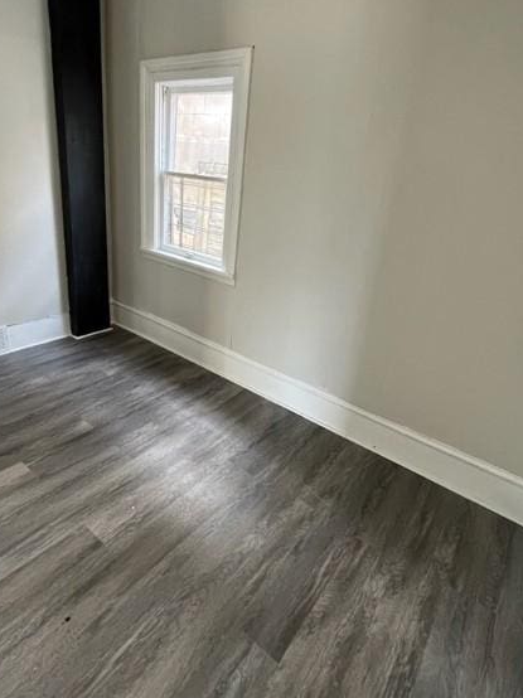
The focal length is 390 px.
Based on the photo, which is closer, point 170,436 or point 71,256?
point 170,436

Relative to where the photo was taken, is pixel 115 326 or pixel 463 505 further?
pixel 115 326

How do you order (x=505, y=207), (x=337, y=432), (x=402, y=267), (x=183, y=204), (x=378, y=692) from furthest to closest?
(x=183, y=204), (x=337, y=432), (x=402, y=267), (x=505, y=207), (x=378, y=692)

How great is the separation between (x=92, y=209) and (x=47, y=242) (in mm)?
417

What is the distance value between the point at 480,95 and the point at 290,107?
93cm

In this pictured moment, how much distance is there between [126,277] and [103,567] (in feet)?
7.62

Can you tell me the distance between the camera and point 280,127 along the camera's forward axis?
205 cm

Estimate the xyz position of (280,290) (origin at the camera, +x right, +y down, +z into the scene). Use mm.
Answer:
(116, -371, 2372)

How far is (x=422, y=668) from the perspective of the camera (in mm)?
1326

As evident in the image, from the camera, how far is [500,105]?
147 cm

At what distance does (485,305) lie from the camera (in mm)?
1735

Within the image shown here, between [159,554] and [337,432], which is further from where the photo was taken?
[337,432]

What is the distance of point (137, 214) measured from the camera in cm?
296

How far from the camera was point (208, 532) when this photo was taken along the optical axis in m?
1.69

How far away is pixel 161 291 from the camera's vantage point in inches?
120

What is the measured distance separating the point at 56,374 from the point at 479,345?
2551 mm

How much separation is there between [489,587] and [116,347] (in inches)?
107

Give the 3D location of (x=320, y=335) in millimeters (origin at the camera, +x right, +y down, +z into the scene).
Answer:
(348, -89, 2290)

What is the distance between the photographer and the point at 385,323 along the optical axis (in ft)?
6.71

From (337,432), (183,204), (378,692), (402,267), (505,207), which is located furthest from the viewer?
(183,204)

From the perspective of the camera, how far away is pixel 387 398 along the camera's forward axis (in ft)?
7.06

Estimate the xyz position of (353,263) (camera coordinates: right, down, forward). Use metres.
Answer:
(0.49, -0.46, 2.05)

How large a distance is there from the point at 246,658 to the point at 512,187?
6.43 ft
